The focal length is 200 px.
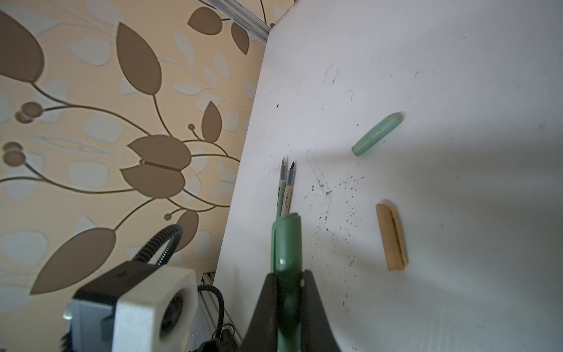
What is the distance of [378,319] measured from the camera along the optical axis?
0.602 feet

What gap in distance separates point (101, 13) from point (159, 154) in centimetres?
30.0

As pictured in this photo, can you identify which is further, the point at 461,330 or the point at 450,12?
the point at 450,12

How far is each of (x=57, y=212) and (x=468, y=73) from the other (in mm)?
674

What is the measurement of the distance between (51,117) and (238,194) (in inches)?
15.38

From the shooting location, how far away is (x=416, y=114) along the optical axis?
198mm

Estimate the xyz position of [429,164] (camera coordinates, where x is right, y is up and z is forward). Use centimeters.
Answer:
(13.0, 0.7, 17.9)

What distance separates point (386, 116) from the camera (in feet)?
0.736

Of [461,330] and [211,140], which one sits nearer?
[461,330]

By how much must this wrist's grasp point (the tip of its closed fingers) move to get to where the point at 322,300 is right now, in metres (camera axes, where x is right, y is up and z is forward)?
(0.043, -0.092, 0.139)

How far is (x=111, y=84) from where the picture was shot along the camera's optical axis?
43.9 cm

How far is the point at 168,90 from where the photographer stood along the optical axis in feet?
1.654

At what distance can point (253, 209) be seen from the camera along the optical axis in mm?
420

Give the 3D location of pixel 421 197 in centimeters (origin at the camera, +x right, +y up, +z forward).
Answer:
(12.2, -2.1, 17.8)

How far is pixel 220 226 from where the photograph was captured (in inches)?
23.40

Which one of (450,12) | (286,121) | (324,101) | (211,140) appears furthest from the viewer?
(211,140)

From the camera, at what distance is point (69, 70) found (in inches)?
15.77

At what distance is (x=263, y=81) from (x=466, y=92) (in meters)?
0.459

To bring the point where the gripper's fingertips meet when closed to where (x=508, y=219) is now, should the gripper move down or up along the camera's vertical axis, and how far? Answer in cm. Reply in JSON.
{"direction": "up", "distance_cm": 2.0}

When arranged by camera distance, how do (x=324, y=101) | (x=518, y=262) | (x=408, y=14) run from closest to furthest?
(x=518, y=262) → (x=408, y=14) → (x=324, y=101)

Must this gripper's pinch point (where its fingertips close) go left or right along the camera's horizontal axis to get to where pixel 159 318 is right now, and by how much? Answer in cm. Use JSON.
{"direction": "left", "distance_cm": 6.0}

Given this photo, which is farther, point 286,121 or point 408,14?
point 286,121

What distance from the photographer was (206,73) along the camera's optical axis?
55.9cm

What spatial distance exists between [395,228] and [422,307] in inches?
2.36

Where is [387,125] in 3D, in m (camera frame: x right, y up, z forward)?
(0.110, 0.047, 0.213)

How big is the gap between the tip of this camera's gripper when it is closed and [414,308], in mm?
138

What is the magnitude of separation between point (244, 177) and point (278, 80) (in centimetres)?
23.2
